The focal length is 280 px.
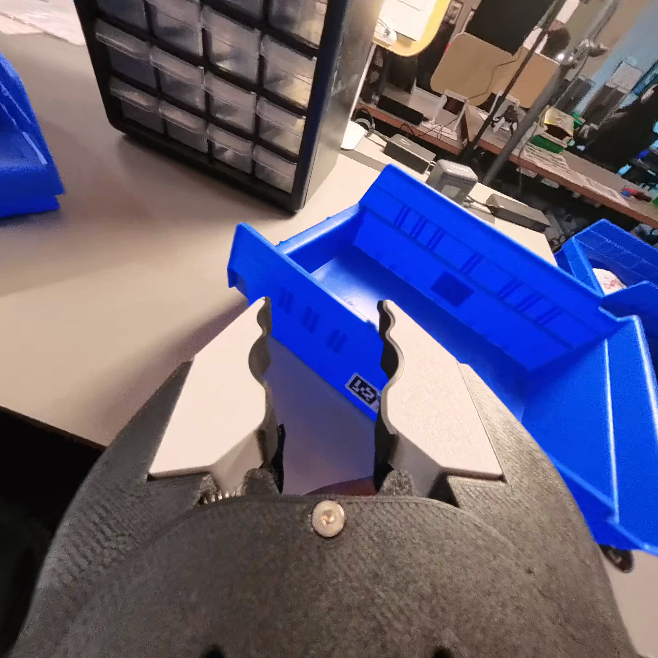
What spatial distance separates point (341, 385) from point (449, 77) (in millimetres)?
1883

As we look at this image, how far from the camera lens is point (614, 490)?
0.16 m

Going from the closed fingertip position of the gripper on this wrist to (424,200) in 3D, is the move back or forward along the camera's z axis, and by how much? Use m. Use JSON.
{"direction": "forward", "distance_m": 0.137}

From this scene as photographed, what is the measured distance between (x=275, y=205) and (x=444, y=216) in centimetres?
21.1

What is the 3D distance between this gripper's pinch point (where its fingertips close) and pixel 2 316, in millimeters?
235

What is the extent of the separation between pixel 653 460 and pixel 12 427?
1.626 ft

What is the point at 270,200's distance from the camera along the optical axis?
36.3 cm

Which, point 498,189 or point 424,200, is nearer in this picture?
point 424,200

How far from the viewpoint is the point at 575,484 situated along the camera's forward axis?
139 millimetres

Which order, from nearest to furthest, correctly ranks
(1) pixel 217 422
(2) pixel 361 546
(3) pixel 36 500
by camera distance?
1. (2) pixel 361 546
2. (1) pixel 217 422
3. (3) pixel 36 500

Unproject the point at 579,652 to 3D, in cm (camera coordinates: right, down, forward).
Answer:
(3.4, 4.4, 3.8)

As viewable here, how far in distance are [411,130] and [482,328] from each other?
62.90 inches

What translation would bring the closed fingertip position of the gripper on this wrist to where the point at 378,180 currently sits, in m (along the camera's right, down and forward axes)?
(0.056, -0.148, 0.151)

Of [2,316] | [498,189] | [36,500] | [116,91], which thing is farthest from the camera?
[498,189]

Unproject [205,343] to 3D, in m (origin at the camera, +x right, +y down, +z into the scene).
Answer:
(-0.102, 0.012, 0.228)

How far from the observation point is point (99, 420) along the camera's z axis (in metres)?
0.18

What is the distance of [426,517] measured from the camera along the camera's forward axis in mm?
51

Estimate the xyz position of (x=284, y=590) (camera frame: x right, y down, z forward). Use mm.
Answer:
(-7, 40, 42)

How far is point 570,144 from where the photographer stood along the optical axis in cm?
296.8

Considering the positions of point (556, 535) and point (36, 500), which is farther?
point (36, 500)

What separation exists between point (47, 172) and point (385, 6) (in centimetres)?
59.1

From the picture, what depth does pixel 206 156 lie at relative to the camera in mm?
351

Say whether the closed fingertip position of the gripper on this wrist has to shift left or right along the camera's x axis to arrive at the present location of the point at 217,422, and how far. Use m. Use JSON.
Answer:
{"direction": "left", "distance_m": 0.028}

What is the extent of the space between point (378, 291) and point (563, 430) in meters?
0.21

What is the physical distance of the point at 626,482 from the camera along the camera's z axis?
0.16 m

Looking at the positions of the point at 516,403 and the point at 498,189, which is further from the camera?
the point at 498,189

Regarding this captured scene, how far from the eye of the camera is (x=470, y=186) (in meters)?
0.50
